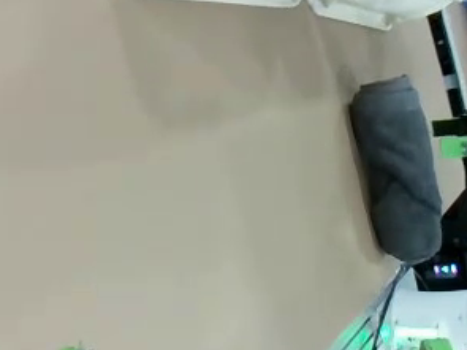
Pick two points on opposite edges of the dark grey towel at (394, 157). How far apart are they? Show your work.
Real size ≈ 20.9 cm
Endpoints: (379, 81), (417, 263)
Apparent size = √((417 − 379)² + (263 − 81)²) = 186 px
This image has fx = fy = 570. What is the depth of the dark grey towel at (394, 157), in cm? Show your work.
Depth = focal length × real size / apparent size = 570 × 20.9 / 186 = 64.0 cm
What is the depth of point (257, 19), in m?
0.50
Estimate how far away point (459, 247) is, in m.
2.18
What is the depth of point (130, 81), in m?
0.35
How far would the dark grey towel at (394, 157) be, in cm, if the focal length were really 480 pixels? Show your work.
Depth = focal length × real size / apparent size = 480 × 20.9 / 186 = 53.9 cm
